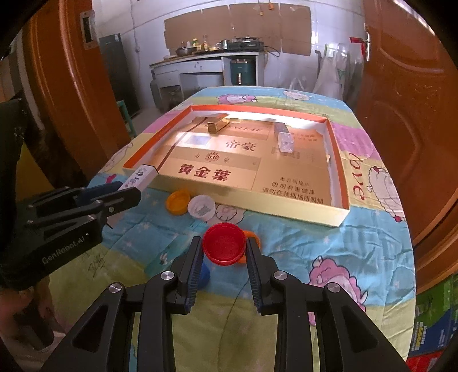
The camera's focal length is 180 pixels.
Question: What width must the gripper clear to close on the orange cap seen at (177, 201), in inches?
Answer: 1.2 in

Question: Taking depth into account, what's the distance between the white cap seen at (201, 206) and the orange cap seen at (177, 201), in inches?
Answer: 1.3 in

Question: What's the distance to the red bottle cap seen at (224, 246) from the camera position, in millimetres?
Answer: 117 mm

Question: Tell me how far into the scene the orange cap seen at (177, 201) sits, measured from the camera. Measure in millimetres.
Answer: 209 mm

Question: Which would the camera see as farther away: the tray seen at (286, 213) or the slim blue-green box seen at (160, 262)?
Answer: the tray

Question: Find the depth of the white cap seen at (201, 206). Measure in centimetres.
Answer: 19.8 cm

